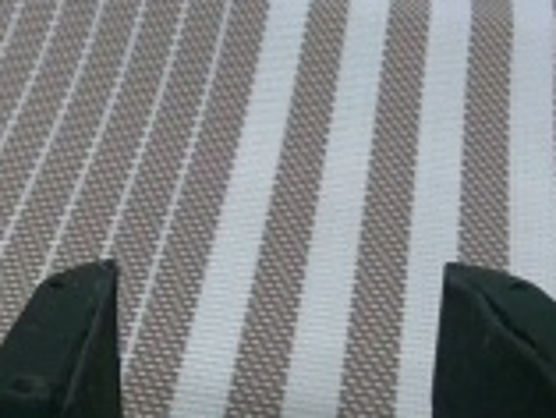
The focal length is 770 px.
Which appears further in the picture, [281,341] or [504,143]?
[504,143]

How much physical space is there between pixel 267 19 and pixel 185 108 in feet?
0.139

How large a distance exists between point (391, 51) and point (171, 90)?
6.3cm

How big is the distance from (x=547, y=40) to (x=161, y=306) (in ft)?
0.446

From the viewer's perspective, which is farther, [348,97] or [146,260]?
[348,97]

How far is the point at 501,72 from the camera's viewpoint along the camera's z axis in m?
0.221

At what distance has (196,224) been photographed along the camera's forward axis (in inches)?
7.36

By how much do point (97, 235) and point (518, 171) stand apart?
10.5 centimetres

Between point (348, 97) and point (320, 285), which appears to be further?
point (348, 97)

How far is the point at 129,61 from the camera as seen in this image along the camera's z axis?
223 millimetres

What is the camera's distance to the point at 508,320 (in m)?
0.085

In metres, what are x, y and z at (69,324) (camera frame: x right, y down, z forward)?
(-0.022, 0.012, 0.080)

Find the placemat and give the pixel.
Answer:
(348,111)

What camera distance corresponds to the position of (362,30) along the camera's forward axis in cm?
23.2

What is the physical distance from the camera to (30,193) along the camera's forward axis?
192 millimetres

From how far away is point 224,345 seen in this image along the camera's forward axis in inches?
6.52

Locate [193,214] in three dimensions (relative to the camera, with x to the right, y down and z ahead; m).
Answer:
(-0.021, 0.001, 0.189)

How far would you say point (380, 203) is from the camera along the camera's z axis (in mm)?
191
